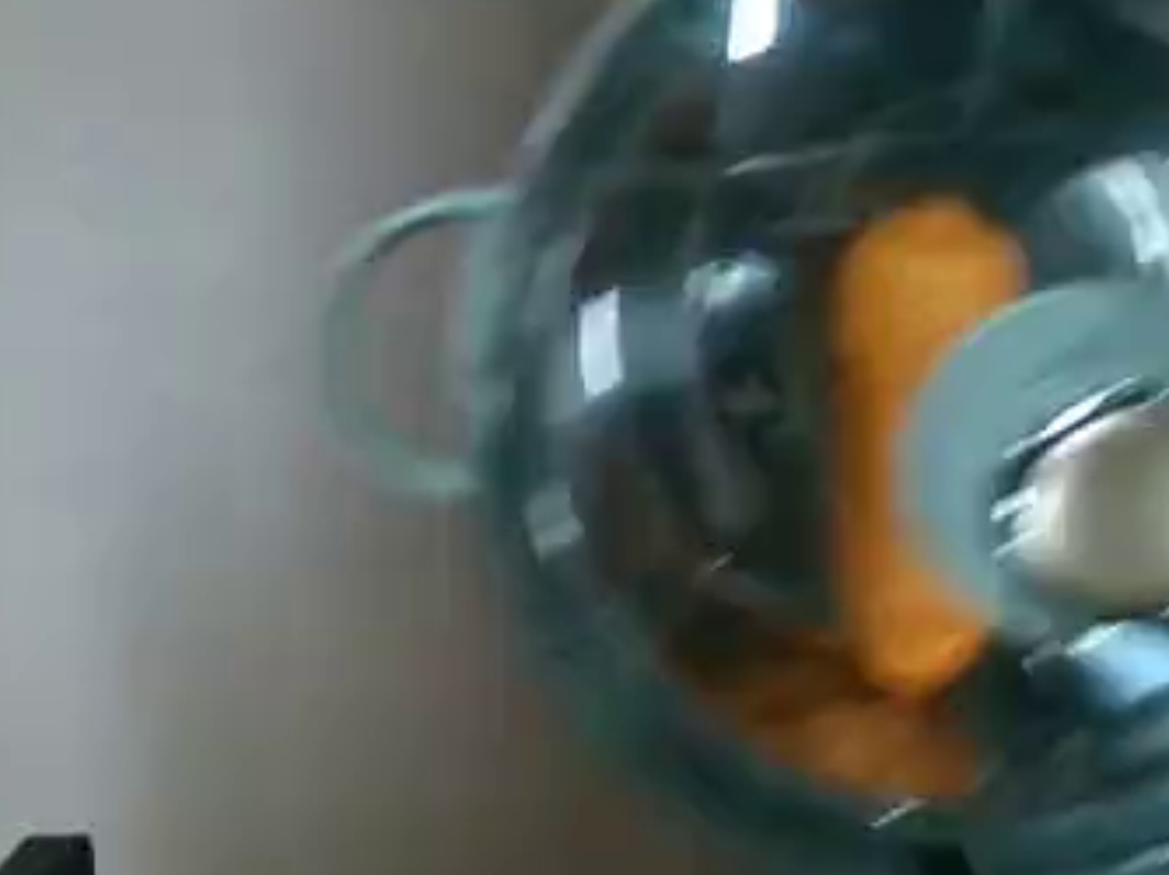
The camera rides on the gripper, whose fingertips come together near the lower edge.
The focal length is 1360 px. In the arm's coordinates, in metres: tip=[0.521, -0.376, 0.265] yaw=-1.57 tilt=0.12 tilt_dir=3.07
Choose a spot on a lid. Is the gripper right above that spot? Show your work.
Lid: at (1048, 341)
Where the gripper would land: (558, 464)
Gap right in the image ≈ 0.089 m
Gap up in the image ≈ 0.043 m
Image right, in the arm's axes = (cos(yaw), sin(yaw)) = (cos(-1.57), sin(-1.57)) = (0.001, -1.000)
Image up, in the arm's axes = (-sin(yaw), cos(yaw)) = (1.000, 0.001)
Move = gap right * image right + gap up * image up = 0.089 * (0.001, -1.000) + 0.043 * (1.000, 0.001) = (0.043, -0.089) m
Goal = tip + move = (0.521, -0.376) + (0.043, -0.089) = (0.564, -0.465) m
Distance to move = sqrt(0.043^2 + (-0.089)^2) = 0.099 m
Lined up (within 0.02 m)? 0.099 >= 0.02, so no
